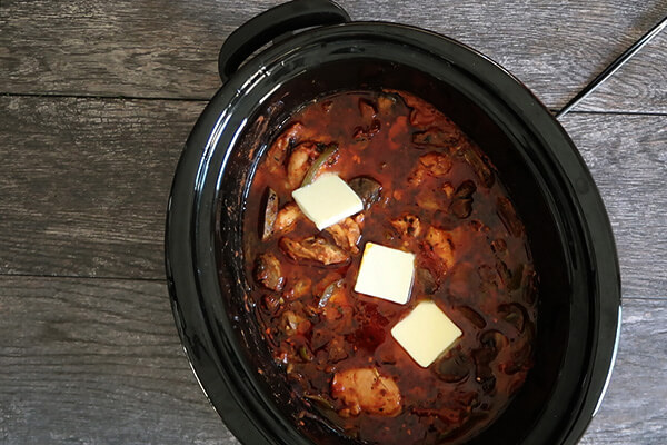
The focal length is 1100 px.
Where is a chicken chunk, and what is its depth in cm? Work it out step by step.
Pixel: (314, 250)
Opposite edges: (280, 244), (349, 256)
Apparent span = sqrt((349 - 280)**2 + (256 - 244)**2) = 70 px
Real span ~ 4.6 cm
Depth = focal length * real span / apparent span = 1100 * 4.6 / 70 = 72.3 cm
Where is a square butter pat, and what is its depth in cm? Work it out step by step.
Pixel: (426, 333)
Opposite edges: (399, 344), (453, 322)
Apparent span = sqrt((453 - 399)**2 + (344 - 322)**2) = 58 px
Real span ~ 3.7 cm
Depth = focal length * real span / apparent span = 1100 * 3.7 / 58 = 70.2 cm
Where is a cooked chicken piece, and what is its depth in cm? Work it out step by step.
Pixel: (366, 392)
Opposite edges: (331, 383), (399, 402)
Apparent span = sqrt((399 - 331)**2 + (402 - 383)**2) = 71 px
Real span ~ 4.6 cm
Depth = focal length * real span / apparent span = 1100 * 4.6 / 71 = 71.3 cm
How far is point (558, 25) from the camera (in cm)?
81.8
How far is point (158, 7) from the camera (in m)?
0.818
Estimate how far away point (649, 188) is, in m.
0.814
